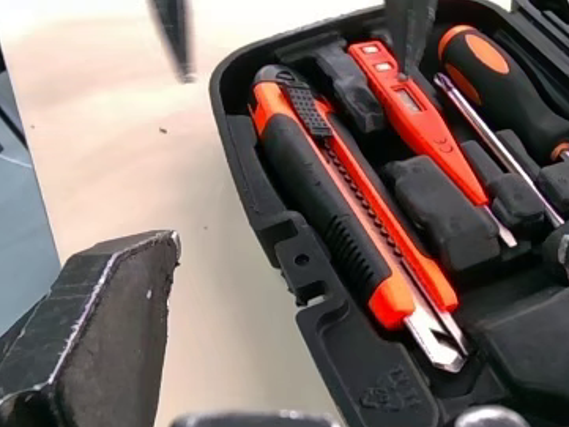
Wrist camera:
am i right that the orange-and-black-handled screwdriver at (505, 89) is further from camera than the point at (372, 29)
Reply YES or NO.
NO
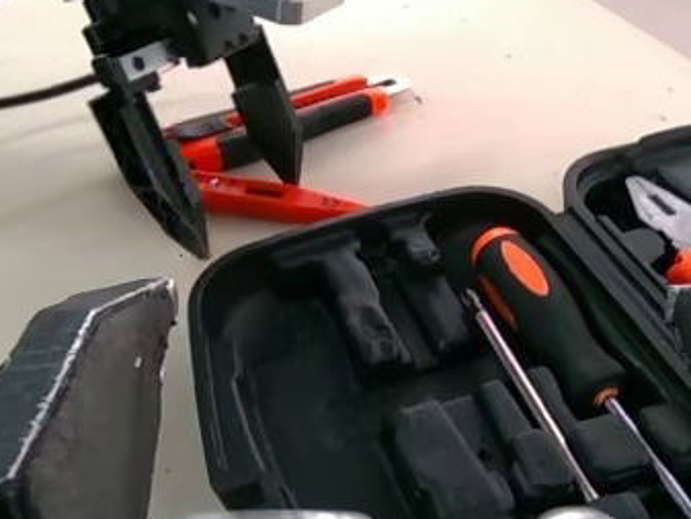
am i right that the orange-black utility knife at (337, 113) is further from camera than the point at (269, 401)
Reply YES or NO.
YES
